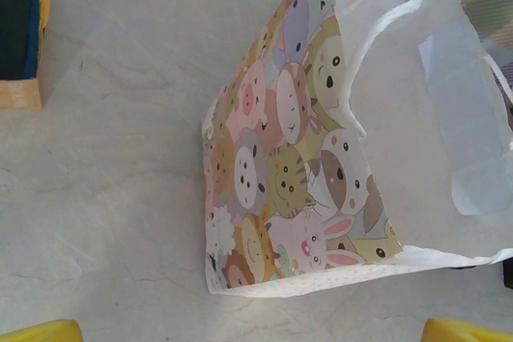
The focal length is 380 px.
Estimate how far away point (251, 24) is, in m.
0.545
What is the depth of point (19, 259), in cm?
34.5
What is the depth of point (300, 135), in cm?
24.1
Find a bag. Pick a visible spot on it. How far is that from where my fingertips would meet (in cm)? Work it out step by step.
Where the fingertips would meet: at (251, 339), depth: about 9.3 cm
Bag: at (319, 202), depth: about 22.9 cm
Ahead = object depth - fingertip depth = 22.9 - 9.3 = 13.6 cm
Right of the fingertips: about 4.2 cm
Down from the fingertips: about -3.2 cm
Distance = sqrt(ahead^2 + right^2 + down^2) = sqrt(13.6^2 + 4.2^2 + (-3.2)^2) = 14.6 cm
